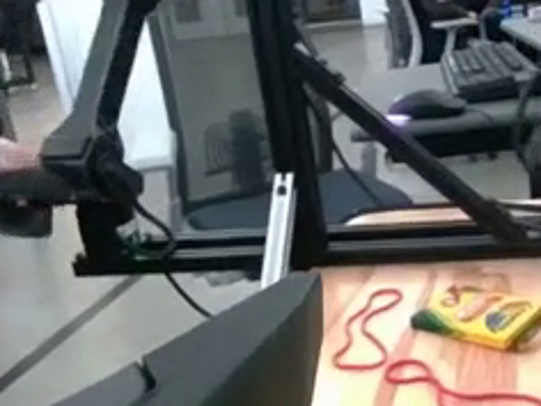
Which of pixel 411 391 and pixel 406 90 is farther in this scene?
pixel 406 90

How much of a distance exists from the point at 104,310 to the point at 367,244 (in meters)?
2.346

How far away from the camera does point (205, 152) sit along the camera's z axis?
7.339ft

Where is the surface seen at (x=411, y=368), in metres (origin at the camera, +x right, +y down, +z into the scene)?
(0.112, 0.132, 0.590)

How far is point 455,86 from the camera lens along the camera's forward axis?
3.973ft

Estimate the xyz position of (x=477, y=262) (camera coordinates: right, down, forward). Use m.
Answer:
(0.215, 0.063, 0.754)

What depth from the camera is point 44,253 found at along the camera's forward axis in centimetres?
379.8

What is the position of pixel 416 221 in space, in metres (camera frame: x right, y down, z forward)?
(0.168, 0.022, 0.850)

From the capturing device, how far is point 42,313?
311.3cm

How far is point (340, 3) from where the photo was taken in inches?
187.30

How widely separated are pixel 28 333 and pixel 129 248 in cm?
218.0

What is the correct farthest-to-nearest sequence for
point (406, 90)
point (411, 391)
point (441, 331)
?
point (406, 90) > point (441, 331) > point (411, 391)

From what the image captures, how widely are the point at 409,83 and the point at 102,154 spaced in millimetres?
642

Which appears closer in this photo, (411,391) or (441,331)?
(411,391)

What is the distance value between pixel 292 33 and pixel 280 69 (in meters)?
0.038

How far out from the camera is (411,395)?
1.809ft

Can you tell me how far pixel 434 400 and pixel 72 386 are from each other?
2117mm

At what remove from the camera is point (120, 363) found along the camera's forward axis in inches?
101.88

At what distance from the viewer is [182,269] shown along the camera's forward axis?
0.891 meters

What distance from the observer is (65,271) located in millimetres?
3515

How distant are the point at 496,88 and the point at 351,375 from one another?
709 millimetres

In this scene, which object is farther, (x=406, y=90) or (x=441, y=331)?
(x=406, y=90)

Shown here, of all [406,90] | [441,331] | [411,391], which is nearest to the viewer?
[411,391]
